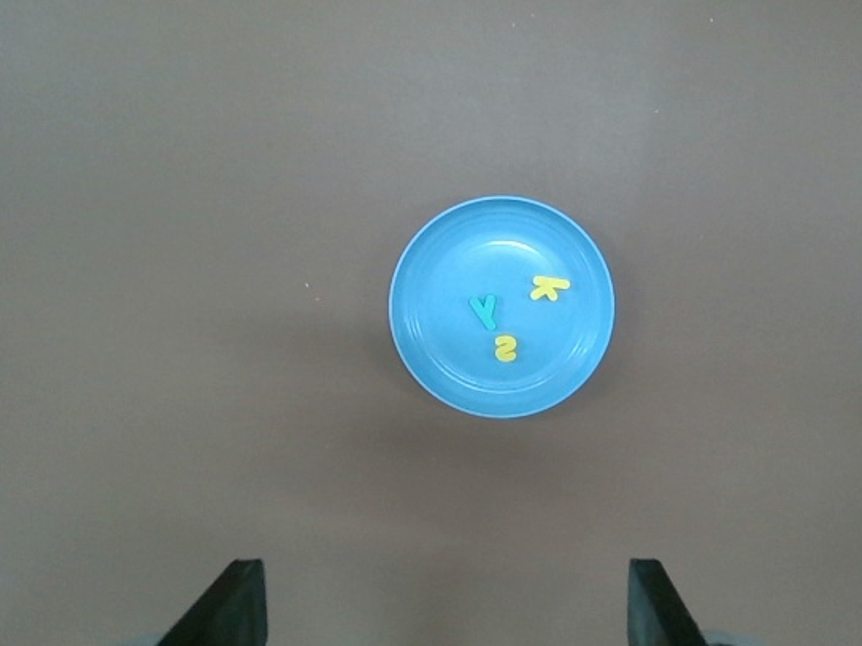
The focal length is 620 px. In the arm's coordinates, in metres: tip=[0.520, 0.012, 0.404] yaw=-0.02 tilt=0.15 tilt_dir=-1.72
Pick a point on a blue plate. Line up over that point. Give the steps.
Blue plate: pixel (562, 349)
Going straight down, the gripper lands at: (484, 302)
Offset right in the image ≈ 0.071 m
Offset up in the image ≈ -0.045 m
Image right, in the arm's axes = (cos(yaw), sin(yaw)) = (cos(-0.02), sin(-0.02)) = (1.000, -0.020)
Image up, in the arm's axes = (-sin(yaw), cos(yaw)) = (0.020, 1.000)
Move = offset right × image right + offset up × image up = 0.071 × (1.000, -0.020) + (-0.045) × (0.020, 1.000) = (0.070, -0.046) m
Target = tip + move = (0.520, 0.012) + (0.070, -0.046) = (0.590, -0.034) m
Distance to move = √(0.070² + (-0.046)²) = 0.084 m
Lined up already (within 0.02 m)? 0.084 ≥ 0.02, so no
